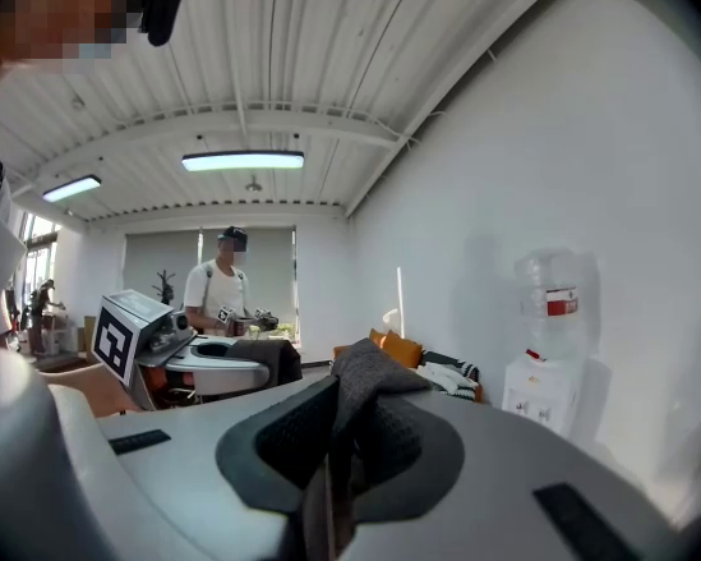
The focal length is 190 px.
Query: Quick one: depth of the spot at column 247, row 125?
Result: From where the picture was taken, the spot at column 247, row 125 is about 122cm away.
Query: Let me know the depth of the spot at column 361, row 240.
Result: Relative to the camera, the spot at column 361, row 240 sits at a depth of 299cm.
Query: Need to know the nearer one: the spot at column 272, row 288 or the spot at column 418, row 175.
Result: For the spot at column 272, row 288 versus the spot at column 418, row 175, closer to the camera is the spot at column 418, row 175.
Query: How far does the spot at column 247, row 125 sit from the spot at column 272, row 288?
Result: The 3D distance between the spot at column 272, row 288 and the spot at column 247, row 125 comes to 233cm.
